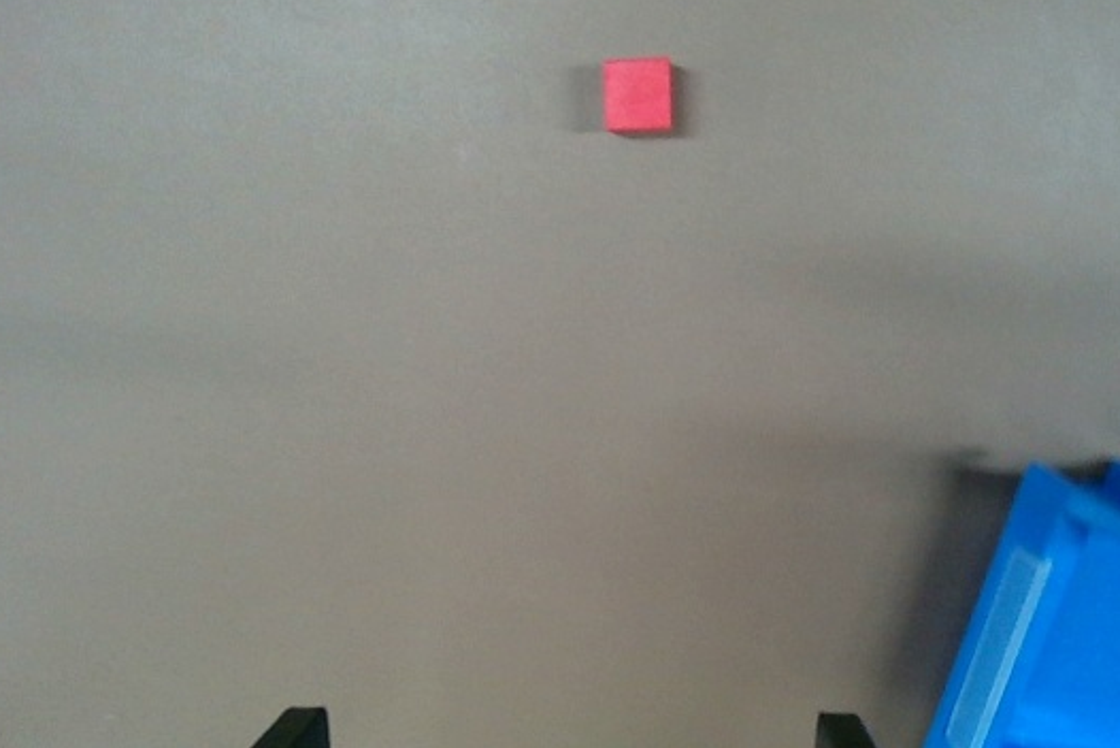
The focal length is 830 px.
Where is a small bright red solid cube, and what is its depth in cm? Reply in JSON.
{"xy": [635, 86], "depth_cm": 42.8}
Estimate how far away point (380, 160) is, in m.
0.473
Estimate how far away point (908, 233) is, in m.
0.470
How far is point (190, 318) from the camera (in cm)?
51.1
